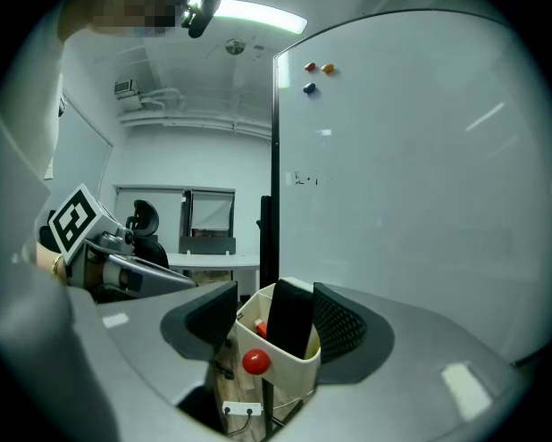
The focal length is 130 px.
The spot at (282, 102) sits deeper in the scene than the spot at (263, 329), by 0.100 m.
